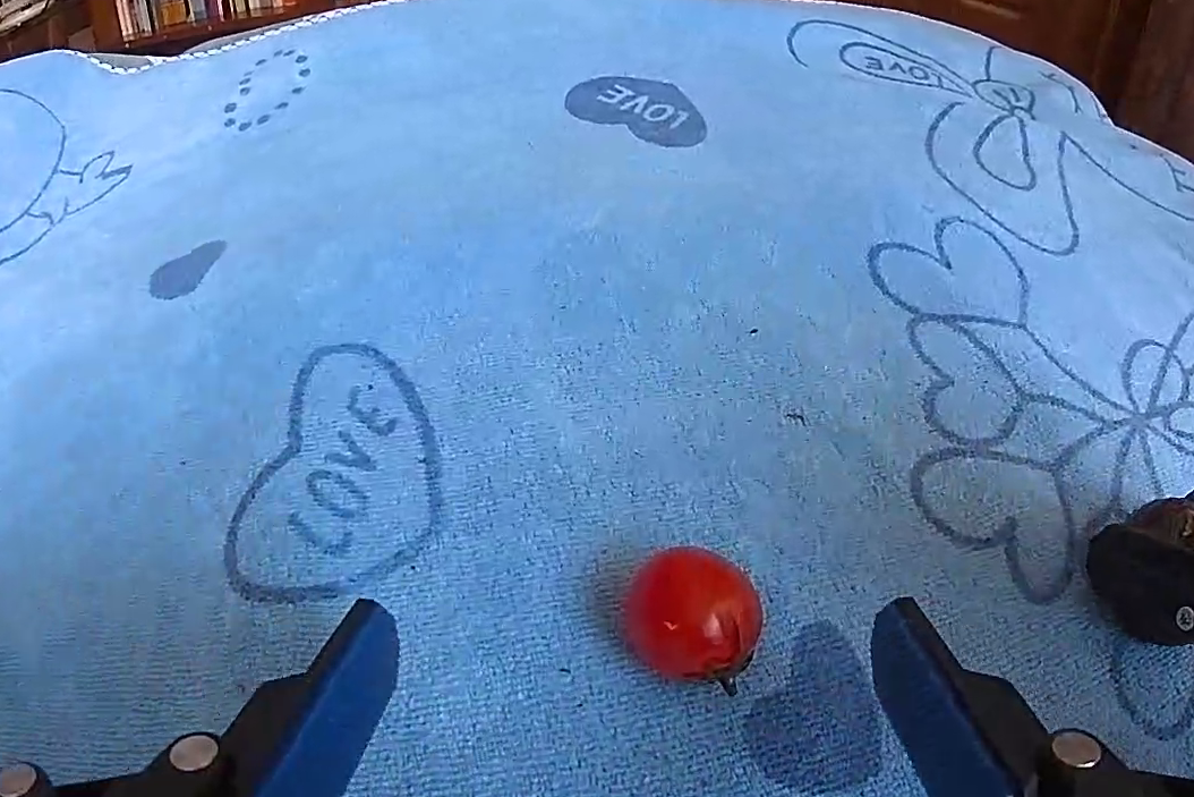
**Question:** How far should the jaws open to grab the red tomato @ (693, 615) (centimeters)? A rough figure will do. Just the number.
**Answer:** 3

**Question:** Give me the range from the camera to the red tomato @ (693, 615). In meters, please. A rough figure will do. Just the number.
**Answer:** 0.12

